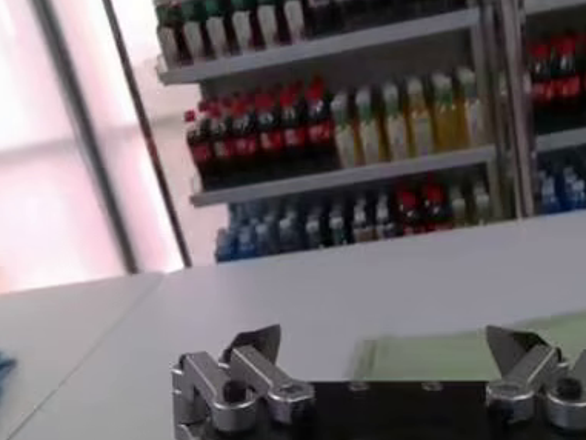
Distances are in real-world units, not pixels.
Query: What is the Euclidean distance between point <45, 96> and point <332, 225>?
Result: 141 cm
Query: Give an estimate of the distance between point <456, 113> and point <169, 373>.
Result: 106 cm
Query: What depth does the camera see point <45, 96> at?
Result: 217 cm
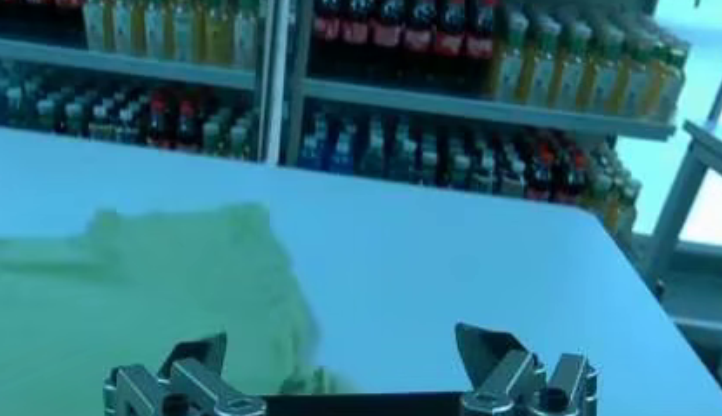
Query: What is the Euclidean distance between point <2, 145> and point <615, 86>?
Result: 124 cm
Query: Give an estimate of the distance between point <642, 9> and point <261, 383>.
Result: 160 cm
Query: What depth does the camera see point <185, 301> at?
Result: 46 cm
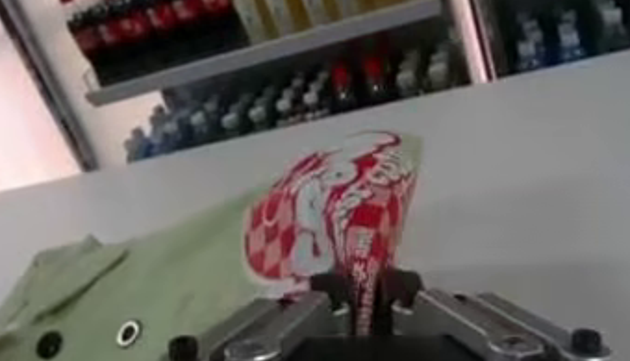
Query: What is the Euclidean distance between point <115, 197> and point <601, 195>?
Result: 43 cm
Query: Give an estimate of the distance between point <521, 15> and point <464, 197>.
Result: 105 cm
Query: What depth does the camera see point <112, 136> at?
Result: 235 cm
